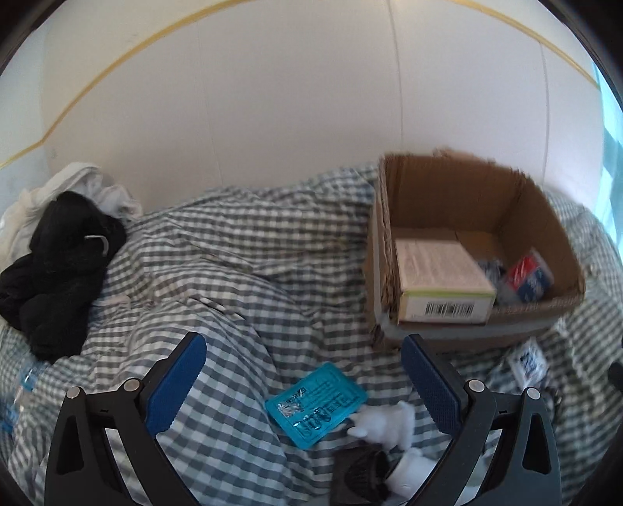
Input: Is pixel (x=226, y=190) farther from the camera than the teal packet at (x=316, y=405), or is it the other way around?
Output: Pixel (x=226, y=190) sits farther back.
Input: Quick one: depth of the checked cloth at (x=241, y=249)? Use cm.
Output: The checked cloth at (x=241, y=249) sits about 39.2 cm away.
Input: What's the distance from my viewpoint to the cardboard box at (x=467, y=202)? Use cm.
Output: That's 31.6 cm.
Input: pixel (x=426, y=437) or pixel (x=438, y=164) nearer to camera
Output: Pixel (x=426, y=437), I think.
